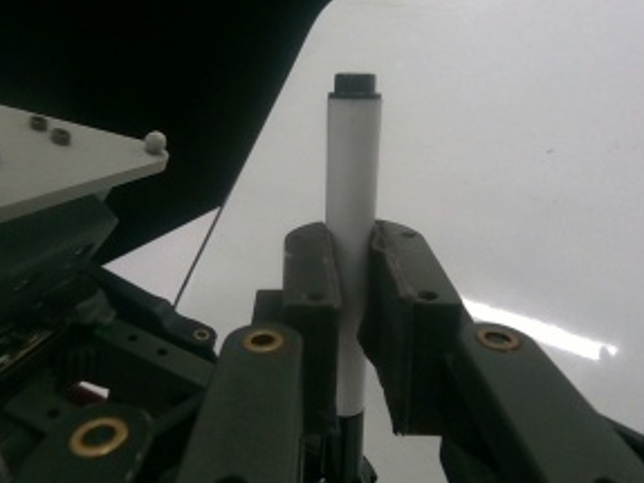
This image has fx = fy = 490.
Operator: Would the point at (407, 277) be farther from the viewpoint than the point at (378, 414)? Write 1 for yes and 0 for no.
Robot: 0
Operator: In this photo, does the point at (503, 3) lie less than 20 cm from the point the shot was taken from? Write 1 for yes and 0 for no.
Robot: 0
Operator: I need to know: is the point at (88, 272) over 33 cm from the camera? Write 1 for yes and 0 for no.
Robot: 0
